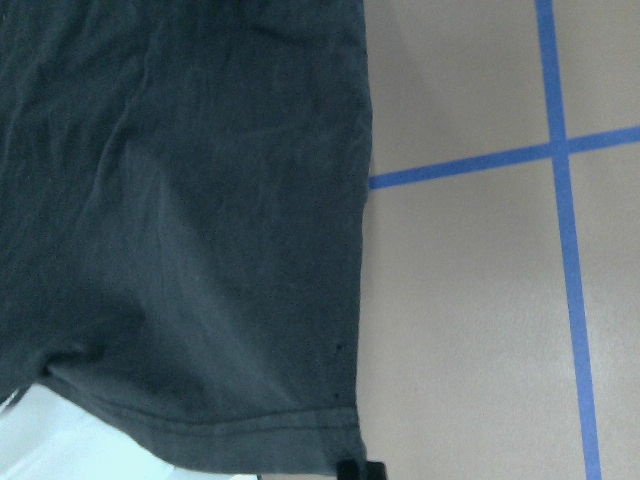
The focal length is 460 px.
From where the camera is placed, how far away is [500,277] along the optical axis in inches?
12.53

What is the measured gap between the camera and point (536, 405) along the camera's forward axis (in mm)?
324

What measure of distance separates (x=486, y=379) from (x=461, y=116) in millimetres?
185

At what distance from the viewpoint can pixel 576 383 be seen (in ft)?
1.03

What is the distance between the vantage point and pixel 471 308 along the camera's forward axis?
1.069ft

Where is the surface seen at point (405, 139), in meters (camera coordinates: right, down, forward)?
(0.058, -0.068, 0.319)

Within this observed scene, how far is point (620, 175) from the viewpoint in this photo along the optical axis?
0.29 m

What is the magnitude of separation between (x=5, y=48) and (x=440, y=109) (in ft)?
1.11

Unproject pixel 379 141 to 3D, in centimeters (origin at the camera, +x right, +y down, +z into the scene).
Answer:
(4.1, -6.8, 32.3)

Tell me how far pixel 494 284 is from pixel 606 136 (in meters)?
0.12

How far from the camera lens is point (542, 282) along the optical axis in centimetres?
31.1

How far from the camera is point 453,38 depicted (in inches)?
11.93

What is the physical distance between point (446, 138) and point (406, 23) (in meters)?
0.08

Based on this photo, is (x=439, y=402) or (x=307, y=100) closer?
(x=307, y=100)

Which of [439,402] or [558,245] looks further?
[439,402]

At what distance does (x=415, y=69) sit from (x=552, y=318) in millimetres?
192

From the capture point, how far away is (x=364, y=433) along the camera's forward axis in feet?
1.18

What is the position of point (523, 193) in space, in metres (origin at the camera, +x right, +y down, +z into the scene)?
(0.134, -0.030, 0.307)

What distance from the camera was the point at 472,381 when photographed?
333 mm

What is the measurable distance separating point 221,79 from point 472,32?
16.8 cm
